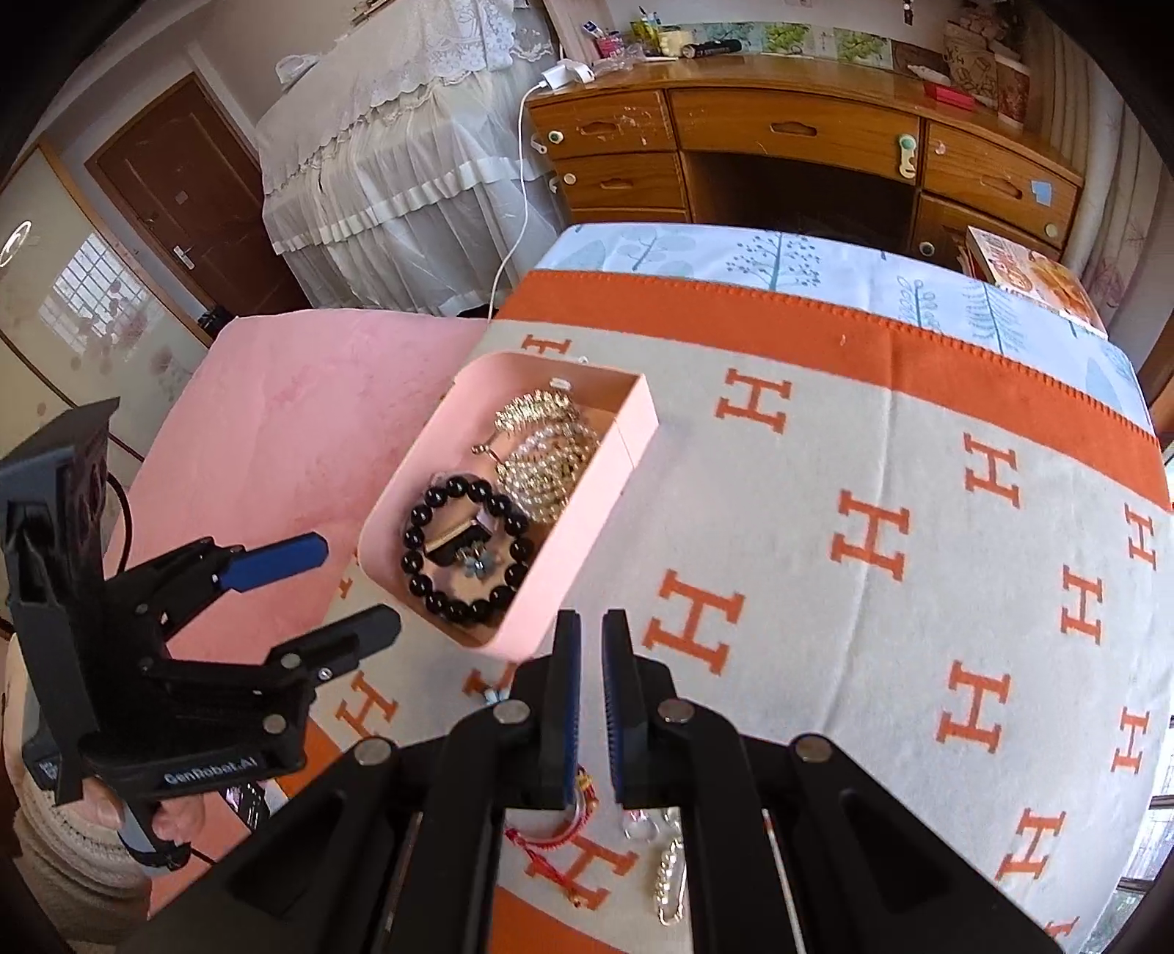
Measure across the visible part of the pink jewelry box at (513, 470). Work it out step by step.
Real size ≈ 18.4 cm
Endpoints: (431, 623), (572, 362)
Apparent size = √((572 - 431)² + (623 - 362)²) = 297 px
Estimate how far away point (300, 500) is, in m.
0.579
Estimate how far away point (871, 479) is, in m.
0.227
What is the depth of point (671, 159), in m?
0.742
